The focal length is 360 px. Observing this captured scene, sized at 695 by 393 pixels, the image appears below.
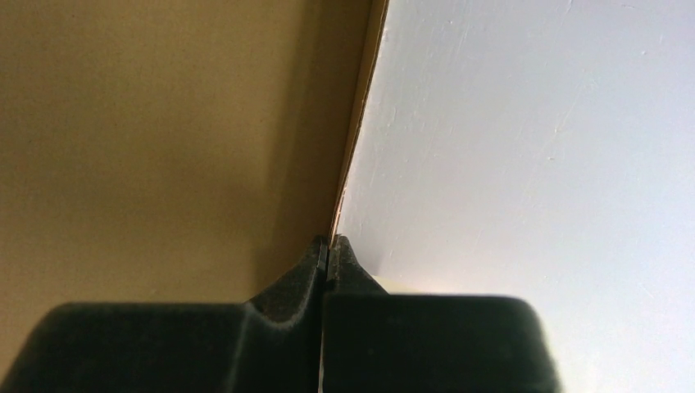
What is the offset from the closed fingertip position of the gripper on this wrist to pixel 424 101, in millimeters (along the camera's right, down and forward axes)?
(127, -171, 407)

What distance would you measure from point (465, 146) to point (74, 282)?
1.709ft

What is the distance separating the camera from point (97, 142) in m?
0.133

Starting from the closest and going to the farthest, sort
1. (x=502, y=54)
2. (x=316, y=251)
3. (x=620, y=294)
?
(x=316, y=251) → (x=502, y=54) → (x=620, y=294)

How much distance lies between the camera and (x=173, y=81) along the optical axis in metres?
0.133

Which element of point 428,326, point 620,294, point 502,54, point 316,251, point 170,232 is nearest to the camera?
point 428,326

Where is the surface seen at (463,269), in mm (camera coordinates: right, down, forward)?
(201, 122, 620)

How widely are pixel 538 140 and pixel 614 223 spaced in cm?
16.3

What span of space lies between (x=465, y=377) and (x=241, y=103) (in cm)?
13.1

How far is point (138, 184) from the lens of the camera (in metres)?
0.137

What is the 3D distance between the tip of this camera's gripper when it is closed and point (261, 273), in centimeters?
3.2

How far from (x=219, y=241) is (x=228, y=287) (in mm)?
21

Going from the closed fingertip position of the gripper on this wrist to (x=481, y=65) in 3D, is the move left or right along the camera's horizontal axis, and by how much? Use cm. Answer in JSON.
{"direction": "right", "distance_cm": 20.1}

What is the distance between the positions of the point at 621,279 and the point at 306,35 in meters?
0.611

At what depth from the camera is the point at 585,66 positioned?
0.468 meters

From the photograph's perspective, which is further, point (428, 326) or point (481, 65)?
point (481, 65)

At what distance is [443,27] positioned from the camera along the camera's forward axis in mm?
514

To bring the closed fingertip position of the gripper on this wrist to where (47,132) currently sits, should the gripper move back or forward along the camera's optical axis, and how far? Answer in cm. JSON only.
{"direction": "back", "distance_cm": 2.0}

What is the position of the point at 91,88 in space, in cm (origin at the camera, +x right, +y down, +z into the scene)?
(-9.4, -4.1, 12.9)

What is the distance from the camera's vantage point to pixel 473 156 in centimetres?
55.6

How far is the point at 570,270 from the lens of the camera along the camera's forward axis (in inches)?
21.80

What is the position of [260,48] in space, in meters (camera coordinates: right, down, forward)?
(-0.034, -0.058, 0.135)

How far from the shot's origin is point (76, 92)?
12.9 centimetres

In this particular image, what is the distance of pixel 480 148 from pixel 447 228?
0.474 ft

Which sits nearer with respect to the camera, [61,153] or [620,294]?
[61,153]

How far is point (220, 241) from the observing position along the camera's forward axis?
0.147m

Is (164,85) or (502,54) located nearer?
(164,85)
